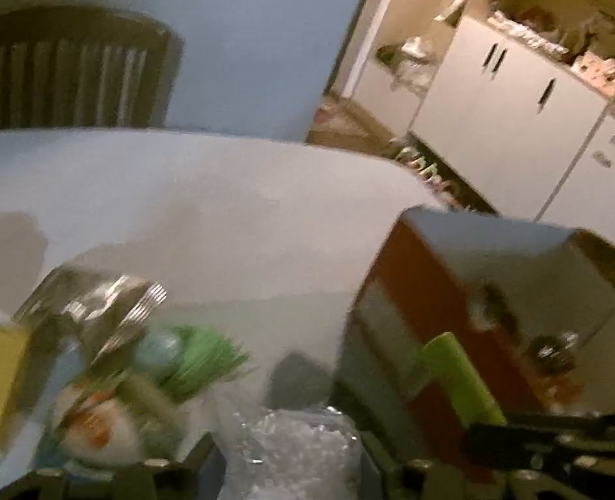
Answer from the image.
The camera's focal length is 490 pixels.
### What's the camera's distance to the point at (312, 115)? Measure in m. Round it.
1.4

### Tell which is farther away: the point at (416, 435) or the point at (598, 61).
point at (598, 61)

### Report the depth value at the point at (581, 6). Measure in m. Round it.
2.0

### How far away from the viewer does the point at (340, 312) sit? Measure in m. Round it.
0.4

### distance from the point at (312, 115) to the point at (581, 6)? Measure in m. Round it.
1.7

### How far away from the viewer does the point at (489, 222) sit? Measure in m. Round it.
0.4

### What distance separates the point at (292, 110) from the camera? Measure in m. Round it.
1.4

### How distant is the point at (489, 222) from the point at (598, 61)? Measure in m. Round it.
2.0

